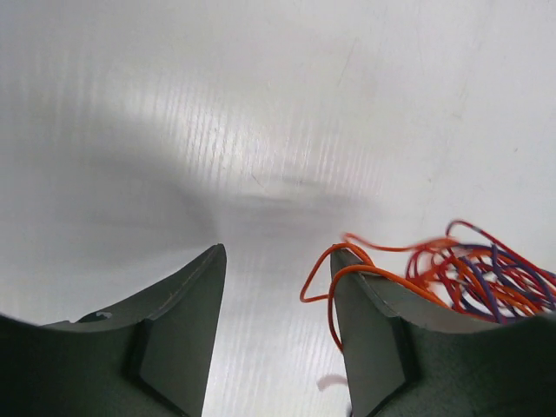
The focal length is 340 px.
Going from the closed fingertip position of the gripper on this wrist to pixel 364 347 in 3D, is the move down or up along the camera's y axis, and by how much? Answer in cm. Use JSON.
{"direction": "down", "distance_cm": 1.7}

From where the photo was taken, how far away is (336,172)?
17.3 centimetres

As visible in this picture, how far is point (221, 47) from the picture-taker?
0.428ft

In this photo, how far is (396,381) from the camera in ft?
0.209

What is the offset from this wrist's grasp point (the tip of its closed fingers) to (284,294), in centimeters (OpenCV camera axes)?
(0.9, 2.4, 3.2)

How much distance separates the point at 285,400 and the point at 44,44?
0.213 metres

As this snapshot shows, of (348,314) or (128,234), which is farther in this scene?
(128,234)

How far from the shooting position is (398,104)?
0.179 meters

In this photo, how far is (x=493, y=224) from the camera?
10.12 inches

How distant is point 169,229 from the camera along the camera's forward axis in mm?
142

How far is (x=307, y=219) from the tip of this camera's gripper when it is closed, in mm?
36

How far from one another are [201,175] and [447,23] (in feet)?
0.532

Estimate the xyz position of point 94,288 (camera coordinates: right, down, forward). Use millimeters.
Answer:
(-71, 28, 135)

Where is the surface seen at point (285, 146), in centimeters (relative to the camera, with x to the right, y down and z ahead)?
(0.7, -3.4, 15.6)

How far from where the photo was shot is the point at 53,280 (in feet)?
0.418

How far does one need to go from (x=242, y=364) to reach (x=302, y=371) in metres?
0.045

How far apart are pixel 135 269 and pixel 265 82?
0.097m

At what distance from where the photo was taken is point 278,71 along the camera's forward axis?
0.144 metres

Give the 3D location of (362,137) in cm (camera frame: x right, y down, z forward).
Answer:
(4.9, -4.3, 17.4)

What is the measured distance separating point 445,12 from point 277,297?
182 mm

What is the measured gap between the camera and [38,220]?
0.393ft

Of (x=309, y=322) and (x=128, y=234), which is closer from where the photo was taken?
(x=128, y=234)

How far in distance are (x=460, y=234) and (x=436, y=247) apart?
0.026m

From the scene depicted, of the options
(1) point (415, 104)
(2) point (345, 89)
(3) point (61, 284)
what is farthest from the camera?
(1) point (415, 104)

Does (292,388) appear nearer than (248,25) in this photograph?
No

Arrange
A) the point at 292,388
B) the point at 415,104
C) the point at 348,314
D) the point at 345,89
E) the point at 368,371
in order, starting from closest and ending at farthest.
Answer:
the point at 368,371 < the point at 348,314 < the point at 345,89 < the point at 415,104 < the point at 292,388

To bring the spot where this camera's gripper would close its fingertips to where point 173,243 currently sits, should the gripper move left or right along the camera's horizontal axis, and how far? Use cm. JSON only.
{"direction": "left", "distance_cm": 4.0}
